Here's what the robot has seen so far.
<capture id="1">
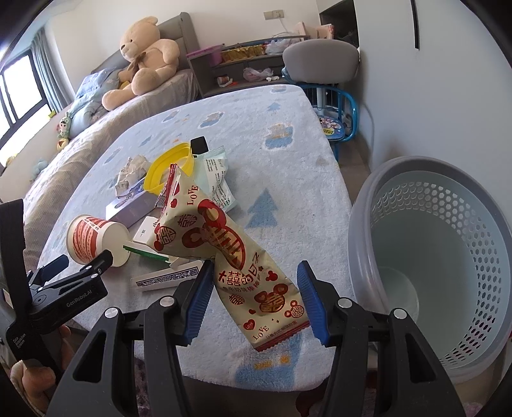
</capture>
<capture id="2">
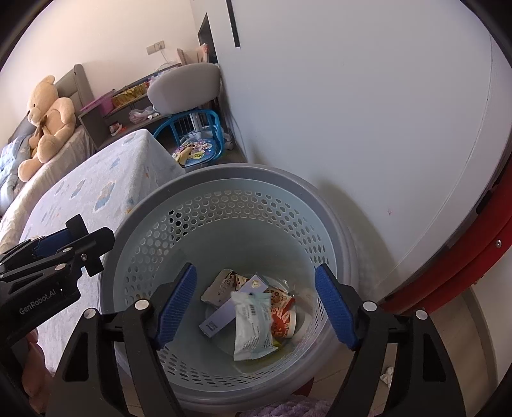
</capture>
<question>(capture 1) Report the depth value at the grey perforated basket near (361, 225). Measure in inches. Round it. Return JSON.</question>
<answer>{"answer_in": 6}</answer>
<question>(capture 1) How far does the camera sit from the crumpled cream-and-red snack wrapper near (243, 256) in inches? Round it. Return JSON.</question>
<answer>{"answer_in": 4}</answer>
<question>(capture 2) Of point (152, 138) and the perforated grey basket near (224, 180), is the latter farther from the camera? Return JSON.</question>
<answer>{"answer": false}</answer>
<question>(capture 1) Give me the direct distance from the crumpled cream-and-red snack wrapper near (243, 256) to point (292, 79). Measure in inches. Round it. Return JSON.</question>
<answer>{"answer_in": 43}</answer>
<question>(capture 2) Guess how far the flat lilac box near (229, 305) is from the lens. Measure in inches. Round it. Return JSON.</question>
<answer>{"answer_in": 12}</answer>
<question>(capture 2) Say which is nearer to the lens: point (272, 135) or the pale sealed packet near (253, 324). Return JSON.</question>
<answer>{"answer": "pale sealed packet near (253, 324)"}</answer>
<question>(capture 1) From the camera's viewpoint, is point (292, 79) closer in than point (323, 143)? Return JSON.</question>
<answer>{"answer": false}</answer>
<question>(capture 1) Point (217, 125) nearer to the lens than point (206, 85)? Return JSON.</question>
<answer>{"answer": true}</answer>
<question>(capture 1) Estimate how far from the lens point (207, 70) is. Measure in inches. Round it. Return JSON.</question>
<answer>{"answer_in": 46}</answer>
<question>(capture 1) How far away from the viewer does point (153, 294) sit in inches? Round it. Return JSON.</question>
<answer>{"answer_in": 7}</answer>
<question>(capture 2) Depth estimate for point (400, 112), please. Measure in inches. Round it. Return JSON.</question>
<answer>{"answer_in": 4}</answer>
